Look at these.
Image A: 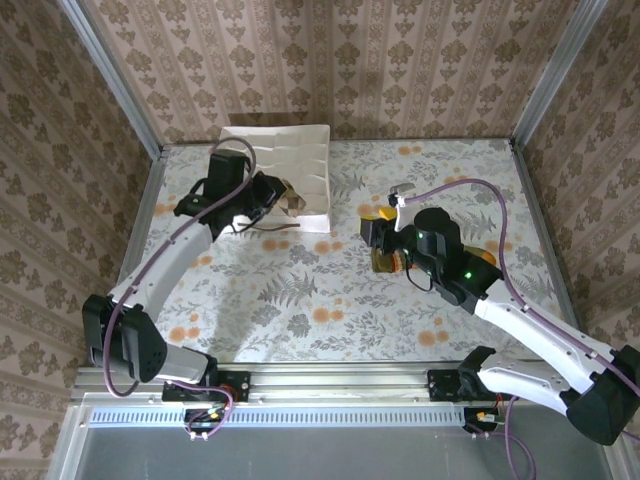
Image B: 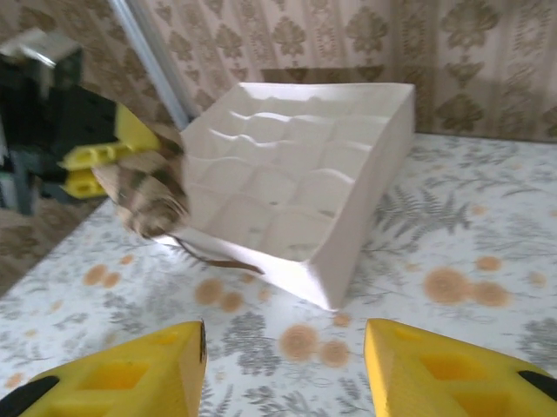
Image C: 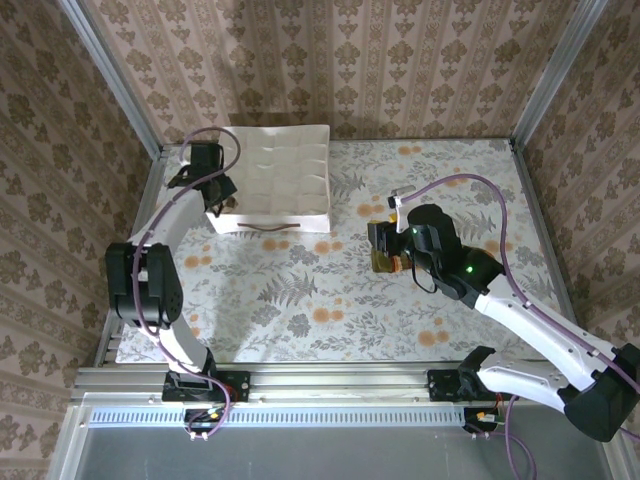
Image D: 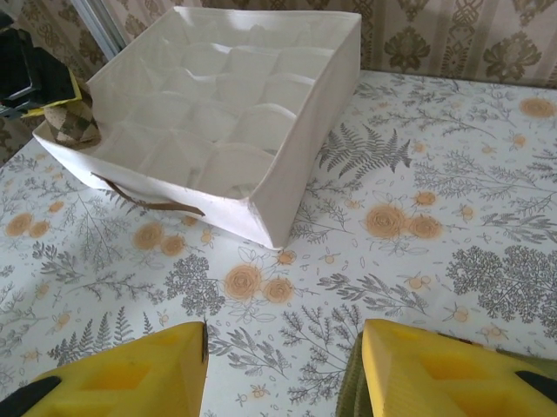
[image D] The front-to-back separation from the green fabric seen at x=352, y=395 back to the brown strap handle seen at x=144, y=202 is 12.7 centimetres.
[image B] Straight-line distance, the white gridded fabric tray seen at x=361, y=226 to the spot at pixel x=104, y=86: 63.1 centimetres.
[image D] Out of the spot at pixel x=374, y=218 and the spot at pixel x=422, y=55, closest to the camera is the spot at pixel x=374, y=218.
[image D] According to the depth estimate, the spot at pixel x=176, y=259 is 40.5 centimetres from the camera.
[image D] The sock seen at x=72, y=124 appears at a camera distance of 39.8 centimetres.
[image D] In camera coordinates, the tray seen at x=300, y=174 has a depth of 38.5 centimetres.
